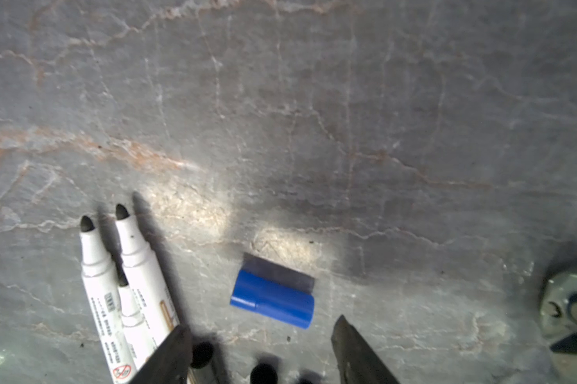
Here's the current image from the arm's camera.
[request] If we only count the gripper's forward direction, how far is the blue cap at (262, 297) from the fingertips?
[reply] 1.9 cm
